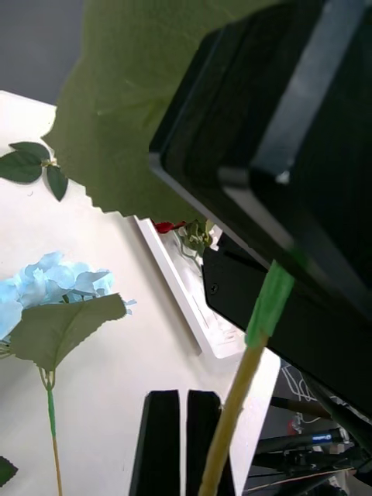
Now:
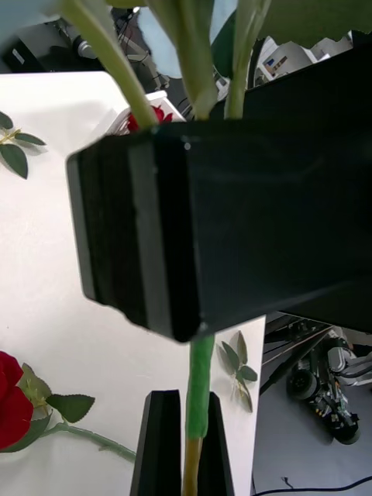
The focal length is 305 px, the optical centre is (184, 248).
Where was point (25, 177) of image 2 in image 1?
[59, 199]
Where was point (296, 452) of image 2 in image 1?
out of view
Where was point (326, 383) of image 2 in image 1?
out of view
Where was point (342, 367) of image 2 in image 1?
out of view
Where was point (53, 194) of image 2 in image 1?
[79, 224]
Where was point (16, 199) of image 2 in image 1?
[41, 216]
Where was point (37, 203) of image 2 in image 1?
[60, 226]
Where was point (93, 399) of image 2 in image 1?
[16, 469]
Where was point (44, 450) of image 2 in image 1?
out of view
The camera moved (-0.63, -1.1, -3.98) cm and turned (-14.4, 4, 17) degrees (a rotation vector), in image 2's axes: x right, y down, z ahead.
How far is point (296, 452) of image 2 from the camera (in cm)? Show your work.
Same point in image 1: out of view, so can't triangulate
Depth ≈ 176.2 cm
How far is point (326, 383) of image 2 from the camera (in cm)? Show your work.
Same point in image 1: out of view, so can't triangulate
Depth ≈ 210.9 cm
